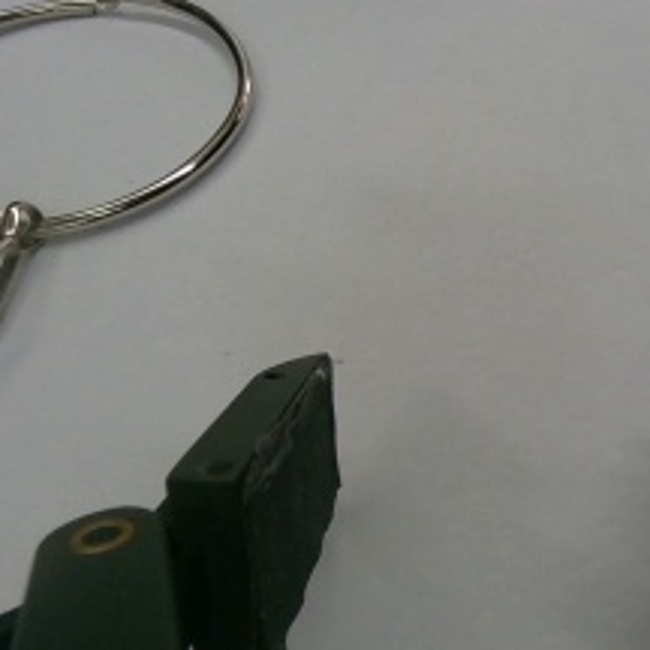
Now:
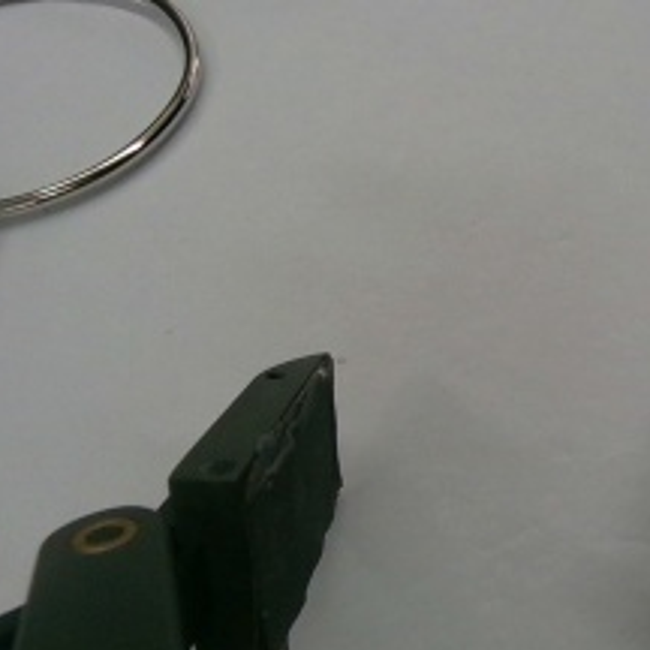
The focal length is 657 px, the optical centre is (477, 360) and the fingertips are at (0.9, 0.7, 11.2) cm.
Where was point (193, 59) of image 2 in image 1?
[245, 79]
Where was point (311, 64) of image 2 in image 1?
[361, 87]
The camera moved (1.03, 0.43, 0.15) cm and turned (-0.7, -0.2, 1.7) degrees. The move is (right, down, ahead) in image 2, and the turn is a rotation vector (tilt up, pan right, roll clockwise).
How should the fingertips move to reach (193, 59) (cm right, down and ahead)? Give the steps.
Match in image 1: (245, 79)
Lens distortion: small
With the camera's turn undone = (245, 79) rotated by (0.7, 0.2, -1.7) degrees = (238, 77)
Disparity in x = 238 − 193 = 45 px
Pixels from centre = 238 − 477 = -239 px
Depth = (focal length × move right − pixels from centre × move ahead) ÷ disparity = (657 × 1.03 − (-239) × 0.15) ÷ 45 = (676.71 − (-35.85)) ÷ 45 = 712.56 ÷ 45 = 15.8 cm
Right of the camera = (x − centre x) × depth ÷ focal length = (193 − 477) × 15.8 ÷ 657 = -6.8 cm
Down from the camera = (y − centre y) × depth ÷ focal length = (59 − 360) × 15.8 ÷ 657 = -7.2 cm
Offset = (right, down, depth) − fingertips = (-6.8, -7.2, 15.8) − (0.9, 0.7, 11.2) = (-7.7, -7.9, 4.6) cm
If I closed now, would that point be between the fingertips? no
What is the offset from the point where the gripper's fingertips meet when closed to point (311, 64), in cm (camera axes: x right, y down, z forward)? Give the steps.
Match in image 1: (361, 87)
Lens distortion: small
With the camera's turn undone = (361, 87) rotated by (0.7, 0.2, -1.7) degrees = (355, 81)
Disparity in x = 355 − 311 = 44 px
Pixels from centre = 355 − 477 = -122 px
Depth = (focal length × move right − pixels from centre × move ahead) ÷ disparity = (657 × 1.03 − (-122) × 0.15) ÷ 44 = (676.71 − (-18.3)) ÷ 44 = 695.01 ÷ 44 = 15.8 cm
Right of the camera = (x − centre x) × depth ÷ focal length = (311 − 477) × 15.8 ÷ 657 = -4.0 cm
Down from the camera = (y − centre y) × depth ÷ focal length = (64 − 360) × 15.8 ÷ 657 = -7.1 cm
Offset = (right, down, depth) − fingertips = (-4.0, -7.1, 15.8) − (0.9, 0.7, 11.2) = (-4.9, -7.8, 4.6) cm
If I closed now, would that point be between the fingertips? no
